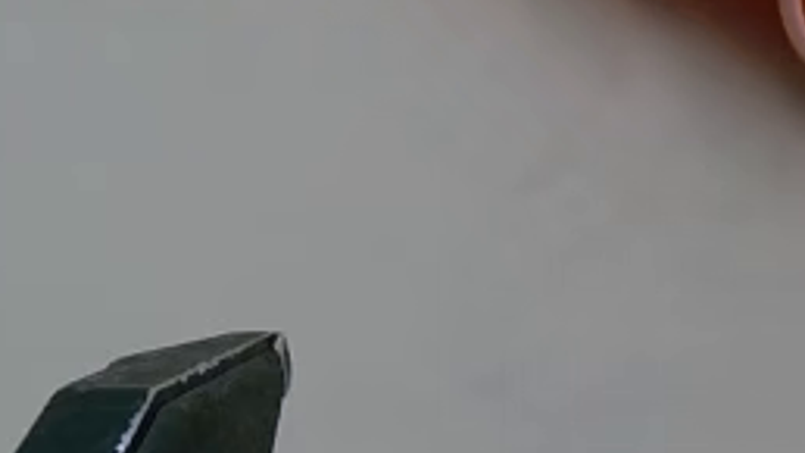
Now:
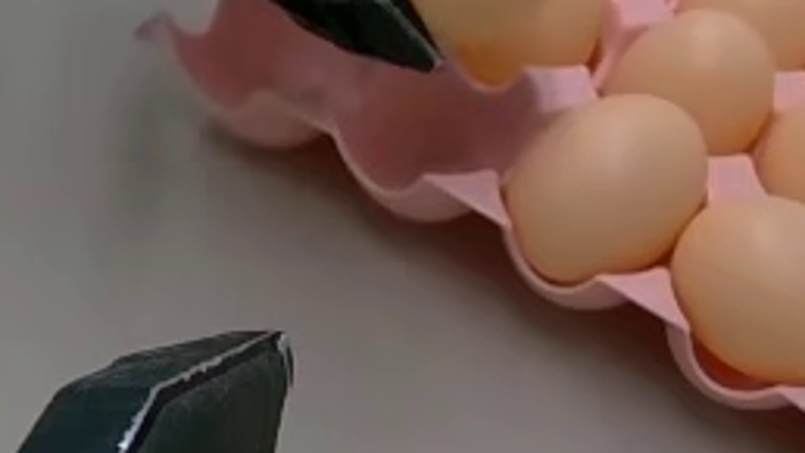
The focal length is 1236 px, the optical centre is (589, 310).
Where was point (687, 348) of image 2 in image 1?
[796, 5]
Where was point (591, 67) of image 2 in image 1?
out of view
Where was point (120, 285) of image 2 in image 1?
out of view
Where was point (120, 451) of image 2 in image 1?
on the gripper
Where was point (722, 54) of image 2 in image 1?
out of view
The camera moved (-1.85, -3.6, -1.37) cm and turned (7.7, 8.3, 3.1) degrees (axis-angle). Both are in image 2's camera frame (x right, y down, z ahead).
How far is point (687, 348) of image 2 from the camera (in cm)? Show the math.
Same point in image 1: (796, 5)
Lens distortion: small
Corrected for the turn = (796, 5) rotated by (-7.7, -8.3, -3.1) degrees = (600, 174)
Parallax in y = 174 - 348 = -174 px
Pixels from centre = 174 - 310 = -136 px
Depth = (focal length × move down - pixels from centre × move ahead) / parallax = (1236 × (-3.6) - (-136) × (-1.37)) / (-174) = (-4449.6 - 186.32) / (-174) = -4635.92 / (-174) = 26.6 cm
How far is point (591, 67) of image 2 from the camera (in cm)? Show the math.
Same point in image 1: out of view, so can't triangulate
Estimated depth ≈ 32.9 cm
